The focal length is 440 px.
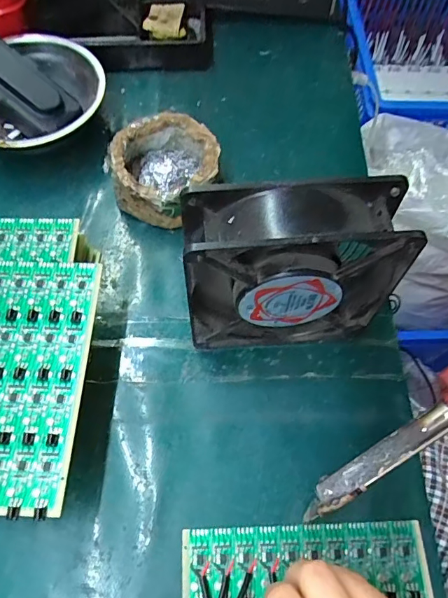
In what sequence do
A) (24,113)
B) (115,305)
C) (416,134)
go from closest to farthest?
(115,305) → (24,113) → (416,134)

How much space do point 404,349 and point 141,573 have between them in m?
0.78

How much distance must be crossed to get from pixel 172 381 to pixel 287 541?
123 mm

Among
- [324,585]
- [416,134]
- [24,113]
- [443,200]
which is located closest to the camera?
[324,585]

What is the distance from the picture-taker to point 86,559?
0.25 meters

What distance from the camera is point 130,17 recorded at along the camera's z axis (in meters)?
0.40

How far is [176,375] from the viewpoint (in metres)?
0.30

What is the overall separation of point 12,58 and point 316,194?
0.948ft

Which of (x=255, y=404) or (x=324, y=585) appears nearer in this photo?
(x=324, y=585)

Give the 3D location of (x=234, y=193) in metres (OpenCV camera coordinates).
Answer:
(0.005, -0.052, 0.228)

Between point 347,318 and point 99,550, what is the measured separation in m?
0.21

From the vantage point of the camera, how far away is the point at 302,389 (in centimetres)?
30.0

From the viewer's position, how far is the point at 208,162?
34.5cm

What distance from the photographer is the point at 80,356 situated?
26.4cm

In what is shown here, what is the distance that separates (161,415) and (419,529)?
17.4 centimetres

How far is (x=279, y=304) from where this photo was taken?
0.27m

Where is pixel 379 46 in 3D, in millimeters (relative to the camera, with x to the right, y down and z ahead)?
(496, -802, 1496)

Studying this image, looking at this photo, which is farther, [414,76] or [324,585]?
[414,76]

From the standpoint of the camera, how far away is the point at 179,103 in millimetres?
425

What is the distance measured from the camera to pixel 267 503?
0.876 feet

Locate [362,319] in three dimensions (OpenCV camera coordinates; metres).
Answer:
(0.093, 0.014, 0.299)

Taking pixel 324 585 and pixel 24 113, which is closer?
pixel 324 585

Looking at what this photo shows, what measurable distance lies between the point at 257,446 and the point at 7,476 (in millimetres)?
148
